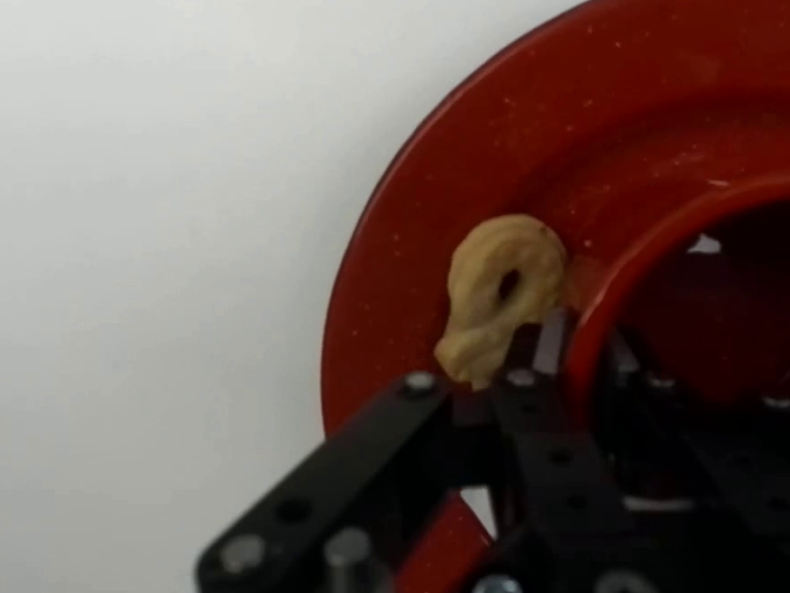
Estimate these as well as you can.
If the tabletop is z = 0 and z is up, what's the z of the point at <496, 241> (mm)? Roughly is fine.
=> 22
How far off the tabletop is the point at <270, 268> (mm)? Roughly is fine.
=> 0
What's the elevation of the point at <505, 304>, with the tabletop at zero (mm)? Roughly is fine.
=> 22
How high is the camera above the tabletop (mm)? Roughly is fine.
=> 220
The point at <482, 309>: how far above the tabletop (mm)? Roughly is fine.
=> 25
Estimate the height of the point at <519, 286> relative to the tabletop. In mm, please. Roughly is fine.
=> 20
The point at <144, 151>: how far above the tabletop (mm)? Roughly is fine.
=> 0
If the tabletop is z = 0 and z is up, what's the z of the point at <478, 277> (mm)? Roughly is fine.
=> 25
